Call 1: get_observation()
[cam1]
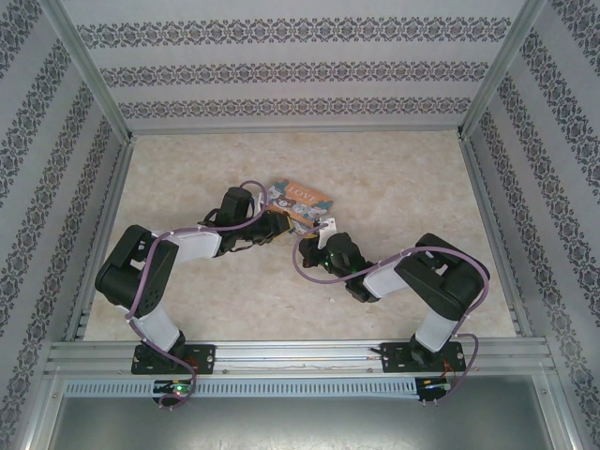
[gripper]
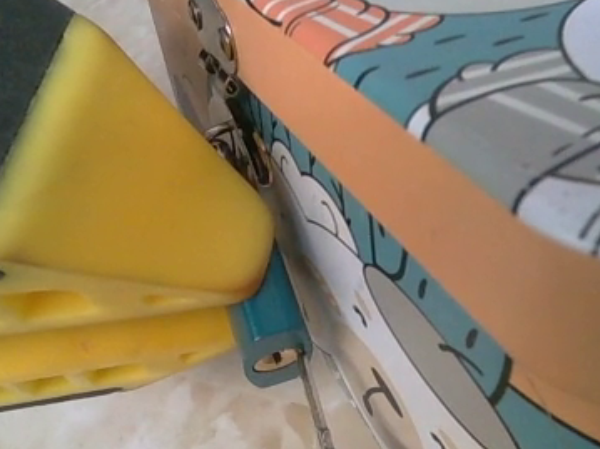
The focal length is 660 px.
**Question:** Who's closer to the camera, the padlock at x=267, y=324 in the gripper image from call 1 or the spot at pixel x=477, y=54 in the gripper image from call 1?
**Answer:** spot at pixel x=477, y=54 in the gripper image from call 1

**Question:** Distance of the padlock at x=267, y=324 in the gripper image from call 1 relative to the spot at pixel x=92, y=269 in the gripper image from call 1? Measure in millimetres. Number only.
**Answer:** 27

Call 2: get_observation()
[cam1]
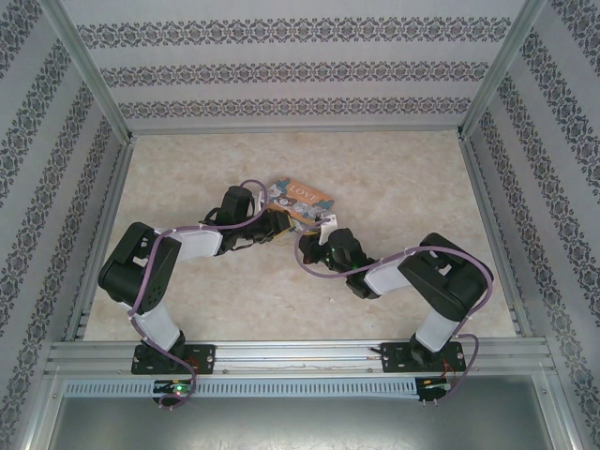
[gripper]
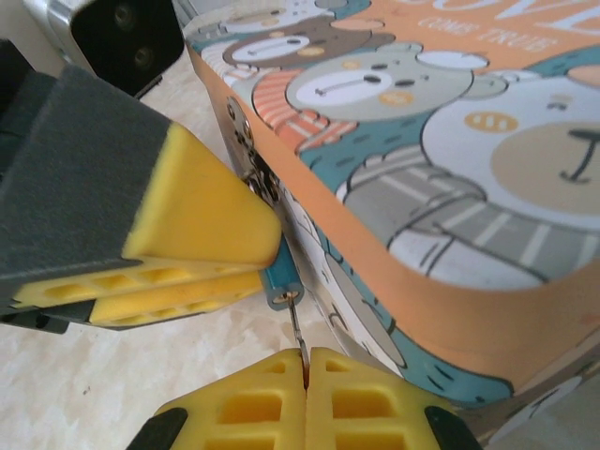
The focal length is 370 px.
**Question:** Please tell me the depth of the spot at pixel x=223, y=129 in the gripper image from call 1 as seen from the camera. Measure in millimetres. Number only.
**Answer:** 122

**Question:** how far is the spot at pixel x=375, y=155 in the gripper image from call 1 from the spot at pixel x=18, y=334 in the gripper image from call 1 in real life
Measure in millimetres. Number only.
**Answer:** 78

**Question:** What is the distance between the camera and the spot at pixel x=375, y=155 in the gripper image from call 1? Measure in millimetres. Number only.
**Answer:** 64

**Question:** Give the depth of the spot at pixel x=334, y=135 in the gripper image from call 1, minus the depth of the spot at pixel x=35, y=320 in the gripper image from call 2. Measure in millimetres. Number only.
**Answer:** -47

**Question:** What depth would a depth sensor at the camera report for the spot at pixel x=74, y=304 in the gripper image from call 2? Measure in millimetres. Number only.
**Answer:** 117

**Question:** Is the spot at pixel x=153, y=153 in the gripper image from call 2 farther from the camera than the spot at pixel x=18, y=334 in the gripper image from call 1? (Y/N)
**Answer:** N

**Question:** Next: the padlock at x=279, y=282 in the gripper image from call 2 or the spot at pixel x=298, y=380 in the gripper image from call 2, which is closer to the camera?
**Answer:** spot at pixel x=298, y=380 in the gripper image from call 2

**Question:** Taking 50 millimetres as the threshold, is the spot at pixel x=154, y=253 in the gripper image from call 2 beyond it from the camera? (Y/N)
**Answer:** Y

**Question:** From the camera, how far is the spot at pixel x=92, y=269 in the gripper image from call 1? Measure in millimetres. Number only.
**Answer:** 79

